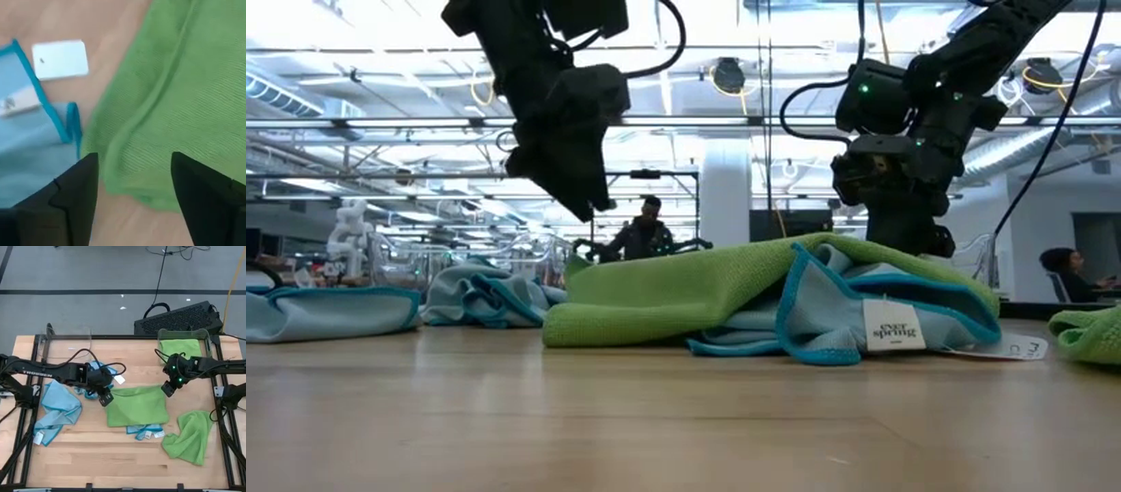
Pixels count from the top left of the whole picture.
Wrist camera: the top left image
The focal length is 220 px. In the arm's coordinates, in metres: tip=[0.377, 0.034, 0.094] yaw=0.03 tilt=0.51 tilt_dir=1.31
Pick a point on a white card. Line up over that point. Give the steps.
White card: at (61, 61)
Spot straight below the gripper: (116, 160)
Offset right in the picture ~ -0.048 m
Offset up in the picture ~ 0.093 m
Picture right, in the arm's axes = (cos(yaw), sin(yaw)) = (cos(0.03), sin(0.03)) = (1.000, 0.030)
Picture up, in the arm's axes = (-sin(yaw), cos(yaw)) = (-0.030, 1.000)
Move = offset right * picture right + offset up * picture up = -0.048 * (1.000, 0.030) + 0.093 * (-0.030, 1.000) = (-0.051, 0.092) m
New position = tip + move = (0.377, 0.034) + (-0.051, 0.092) = (0.326, 0.126) m
Distance to move = sqrt((-0.051)**2 + 0.092**2) = 0.105 m
Lined up before moving (within 0.02 m)? 0.105 >= 0.02, so no
